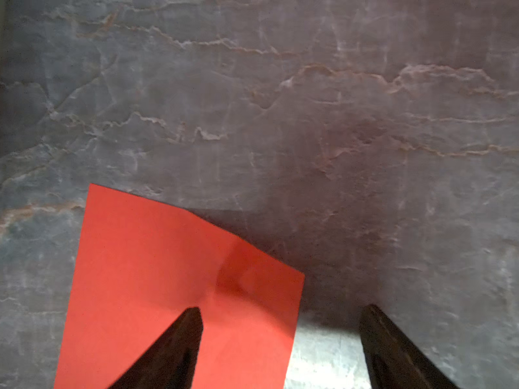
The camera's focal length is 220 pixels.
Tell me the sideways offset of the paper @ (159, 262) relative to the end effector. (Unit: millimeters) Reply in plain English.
To line the gripper up with the paper @ (159, 262), it needs to move 61 millimeters left.
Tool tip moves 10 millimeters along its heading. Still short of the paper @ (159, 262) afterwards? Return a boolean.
True
